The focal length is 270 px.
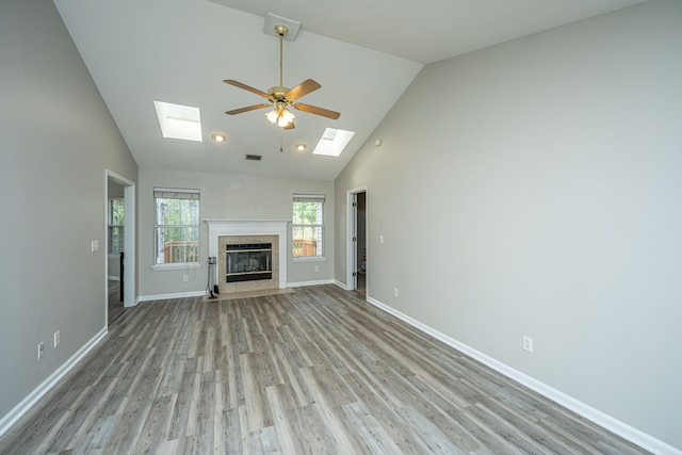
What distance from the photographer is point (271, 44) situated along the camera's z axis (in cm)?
301

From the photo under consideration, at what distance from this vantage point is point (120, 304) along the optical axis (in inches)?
185

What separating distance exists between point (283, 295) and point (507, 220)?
4.13m

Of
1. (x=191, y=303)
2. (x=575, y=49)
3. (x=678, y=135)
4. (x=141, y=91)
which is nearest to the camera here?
(x=678, y=135)

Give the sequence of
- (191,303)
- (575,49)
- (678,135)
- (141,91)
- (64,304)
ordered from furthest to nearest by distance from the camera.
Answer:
(191,303) > (141,91) > (64,304) > (575,49) > (678,135)

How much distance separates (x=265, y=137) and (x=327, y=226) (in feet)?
8.32

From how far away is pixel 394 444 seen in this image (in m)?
1.74

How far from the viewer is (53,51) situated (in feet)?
7.88

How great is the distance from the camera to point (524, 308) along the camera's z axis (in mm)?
2453

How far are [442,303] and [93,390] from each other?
3509 mm

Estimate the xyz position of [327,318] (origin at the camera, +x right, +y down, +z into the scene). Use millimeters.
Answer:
(-201, 1364, 4090)

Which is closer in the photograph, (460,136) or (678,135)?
(678,135)

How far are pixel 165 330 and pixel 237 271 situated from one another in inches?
83.0

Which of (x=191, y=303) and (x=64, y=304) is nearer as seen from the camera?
(x=64, y=304)

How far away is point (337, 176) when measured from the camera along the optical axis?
620cm

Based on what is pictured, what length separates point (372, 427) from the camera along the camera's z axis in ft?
6.20

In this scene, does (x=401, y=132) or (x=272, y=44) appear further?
(x=401, y=132)

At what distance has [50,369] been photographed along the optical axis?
92.0 inches

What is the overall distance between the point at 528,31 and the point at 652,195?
164 centimetres

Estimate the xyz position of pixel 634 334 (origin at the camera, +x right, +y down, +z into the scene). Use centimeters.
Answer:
(197, 72, 183)

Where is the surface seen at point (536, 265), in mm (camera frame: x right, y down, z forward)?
(1700, 333, 2361)

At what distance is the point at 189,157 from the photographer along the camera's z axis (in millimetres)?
4801

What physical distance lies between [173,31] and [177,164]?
2683mm
